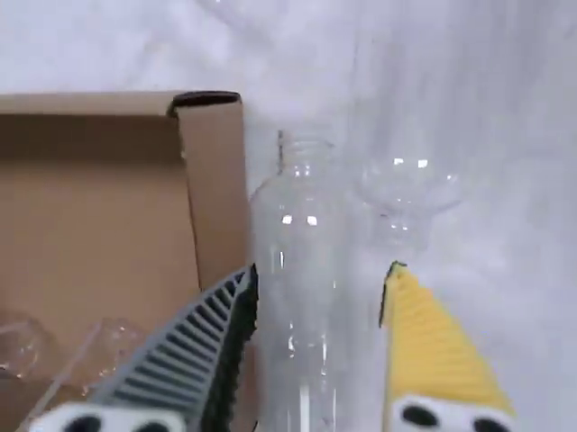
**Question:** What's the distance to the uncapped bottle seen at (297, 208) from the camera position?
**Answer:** The depth of the uncapped bottle seen at (297, 208) is 17.0 cm.

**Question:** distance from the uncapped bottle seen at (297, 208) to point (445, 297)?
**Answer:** Between the uncapped bottle seen at (297, 208) and point (445, 297), the distance is 7.0 cm.

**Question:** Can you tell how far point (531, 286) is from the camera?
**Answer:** In camera coordinates, point (531, 286) has a depth of 15.7 cm.

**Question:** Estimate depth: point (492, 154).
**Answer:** The range from the camera to point (492, 154) is 14.8 cm.

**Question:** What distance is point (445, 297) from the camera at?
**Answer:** Point (445, 297) lies at roughly 16.6 cm from the camera.

